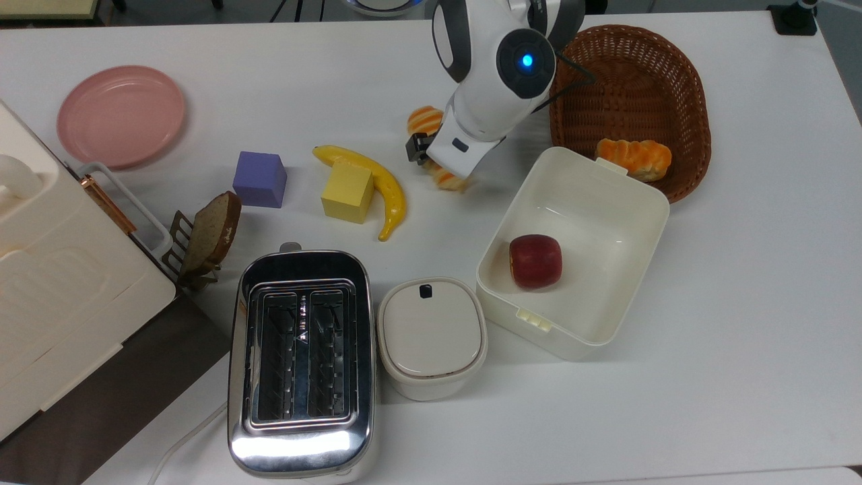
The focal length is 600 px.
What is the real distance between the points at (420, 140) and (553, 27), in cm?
24.6
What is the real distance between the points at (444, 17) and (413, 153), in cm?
24.0
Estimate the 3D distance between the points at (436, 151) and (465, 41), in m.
0.144
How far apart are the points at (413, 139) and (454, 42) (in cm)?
21.4
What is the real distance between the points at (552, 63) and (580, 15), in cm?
11.0
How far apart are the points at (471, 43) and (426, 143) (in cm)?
21.3
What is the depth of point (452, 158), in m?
0.761
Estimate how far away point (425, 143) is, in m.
0.861
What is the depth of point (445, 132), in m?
0.758
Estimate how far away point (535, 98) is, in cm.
64.9
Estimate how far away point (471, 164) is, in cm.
76.5
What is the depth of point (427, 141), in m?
0.860
